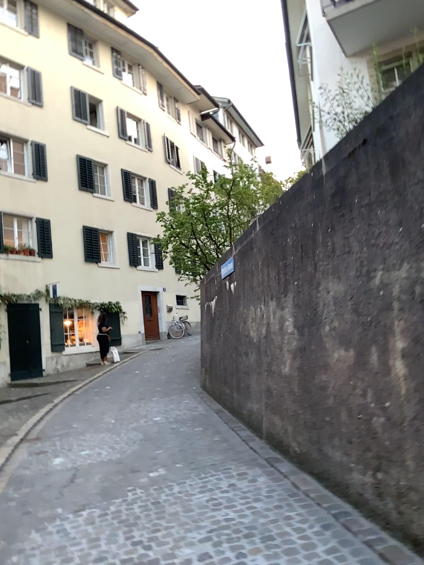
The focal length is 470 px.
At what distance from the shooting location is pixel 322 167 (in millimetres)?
3740

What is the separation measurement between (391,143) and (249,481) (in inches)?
110

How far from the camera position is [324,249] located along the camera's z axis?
12.1 ft

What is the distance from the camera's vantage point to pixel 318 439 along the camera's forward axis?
12.2 feet

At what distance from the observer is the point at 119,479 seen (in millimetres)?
4309

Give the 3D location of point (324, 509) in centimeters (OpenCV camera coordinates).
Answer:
(76, 157, 317)

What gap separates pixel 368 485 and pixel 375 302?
3.78 ft

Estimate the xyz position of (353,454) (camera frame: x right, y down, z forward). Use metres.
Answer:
(0.96, 1.20, 3.16)

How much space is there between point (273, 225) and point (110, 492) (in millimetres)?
2938

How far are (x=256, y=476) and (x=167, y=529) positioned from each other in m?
1.01

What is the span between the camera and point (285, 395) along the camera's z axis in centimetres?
444

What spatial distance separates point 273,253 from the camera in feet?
15.9

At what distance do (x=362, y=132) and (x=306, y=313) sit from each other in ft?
5.11

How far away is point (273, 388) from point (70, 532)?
88.6 inches

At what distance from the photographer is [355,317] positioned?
3.19m

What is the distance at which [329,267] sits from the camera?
3.60 meters

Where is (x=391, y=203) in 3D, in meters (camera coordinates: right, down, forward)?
(1.07, -0.44, 2.80)

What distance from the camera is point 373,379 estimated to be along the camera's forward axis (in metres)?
2.96
